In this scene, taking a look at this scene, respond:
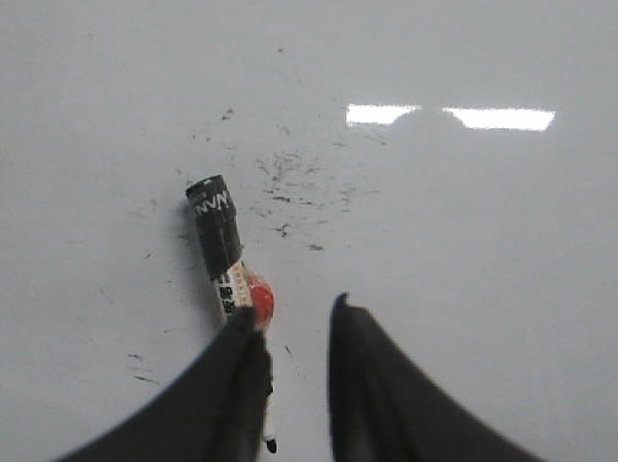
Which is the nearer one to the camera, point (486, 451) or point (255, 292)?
point (486, 451)

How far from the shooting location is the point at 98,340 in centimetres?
31.7

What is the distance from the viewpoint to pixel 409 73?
0.30 m

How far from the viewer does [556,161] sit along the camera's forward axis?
0.997ft

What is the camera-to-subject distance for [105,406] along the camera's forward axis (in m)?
0.32

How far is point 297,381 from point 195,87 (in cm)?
16.1

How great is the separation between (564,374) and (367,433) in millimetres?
263

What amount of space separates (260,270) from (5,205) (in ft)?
0.44

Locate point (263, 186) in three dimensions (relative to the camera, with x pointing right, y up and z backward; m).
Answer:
(-0.023, 0.023, -0.305)

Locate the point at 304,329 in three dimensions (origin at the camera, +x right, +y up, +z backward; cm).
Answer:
(-0.3, -5.2, -31.6)

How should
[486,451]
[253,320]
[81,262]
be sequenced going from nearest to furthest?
[486,451]
[253,320]
[81,262]

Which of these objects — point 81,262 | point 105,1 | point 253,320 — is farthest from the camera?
point 81,262

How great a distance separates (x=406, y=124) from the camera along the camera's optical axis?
301 mm

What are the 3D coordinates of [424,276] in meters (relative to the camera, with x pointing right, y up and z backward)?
(0.060, -0.024, -0.312)

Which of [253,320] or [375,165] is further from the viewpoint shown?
[375,165]

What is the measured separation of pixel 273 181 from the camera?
1.001 feet

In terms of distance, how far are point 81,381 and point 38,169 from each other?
0.372ft

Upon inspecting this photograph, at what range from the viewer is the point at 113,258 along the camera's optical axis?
0.31 meters

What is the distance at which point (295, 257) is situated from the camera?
0.31 meters

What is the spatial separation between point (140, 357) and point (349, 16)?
0.672 ft

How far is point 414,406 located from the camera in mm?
83

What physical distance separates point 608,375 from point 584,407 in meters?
0.02

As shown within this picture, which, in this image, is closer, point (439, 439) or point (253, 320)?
point (439, 439)
